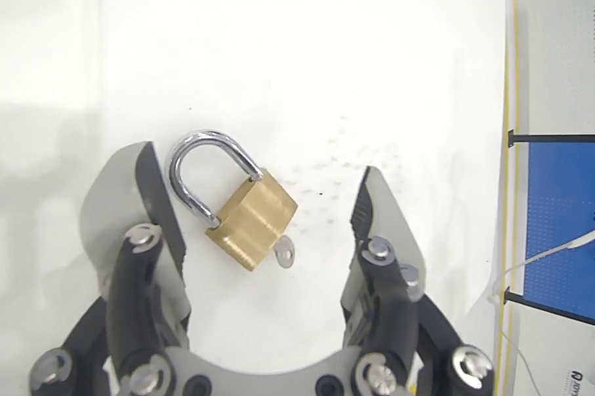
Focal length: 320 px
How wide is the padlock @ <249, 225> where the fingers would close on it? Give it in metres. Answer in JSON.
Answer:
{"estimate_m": 0.044}
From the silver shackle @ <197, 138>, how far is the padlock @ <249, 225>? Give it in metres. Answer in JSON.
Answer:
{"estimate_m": 0.052}
